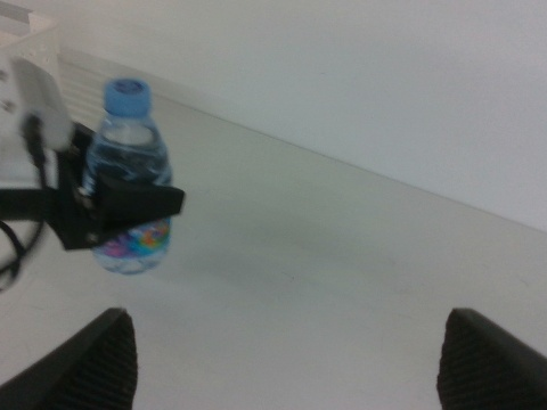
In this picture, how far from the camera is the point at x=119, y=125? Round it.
35 centimetres

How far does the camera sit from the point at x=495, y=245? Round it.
55 centimetres

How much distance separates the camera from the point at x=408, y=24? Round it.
52 centimetres

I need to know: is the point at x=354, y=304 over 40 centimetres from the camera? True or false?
true

